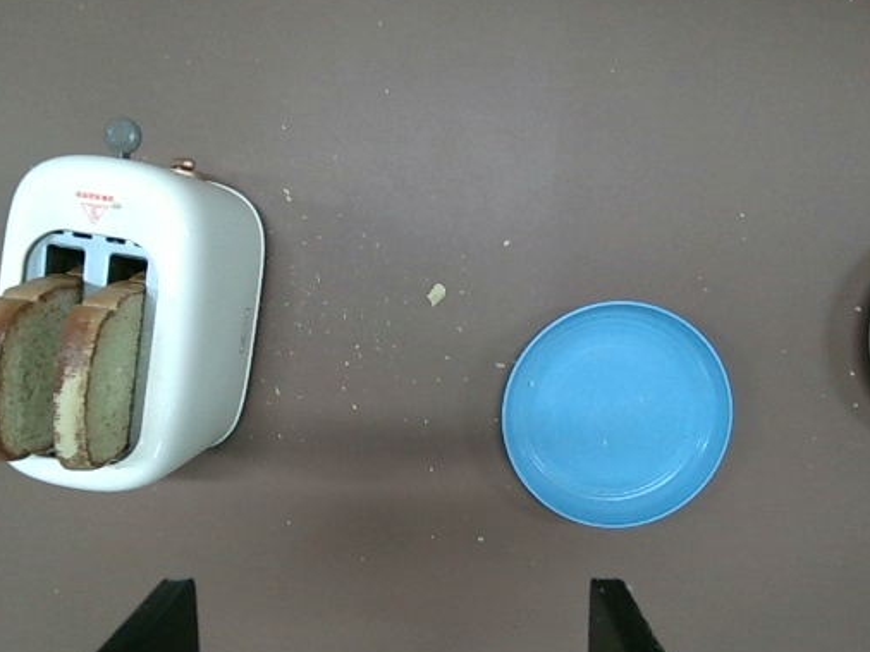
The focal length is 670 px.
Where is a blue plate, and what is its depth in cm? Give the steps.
Location: (616, 420)
Opposite edges: (502, 414), (731, 414)
Apparent size = 731 - 502 = 229 px
Actual size ≈ 19.7 cm
Depth = focal length · actual size / apparent size = 670 · 19.7 / 229 = 57.6 cm
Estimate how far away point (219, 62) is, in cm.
56.7
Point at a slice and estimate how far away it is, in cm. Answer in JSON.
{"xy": [9, 358], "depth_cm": 37.1}
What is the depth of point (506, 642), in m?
0.619
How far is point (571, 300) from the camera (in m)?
0.585
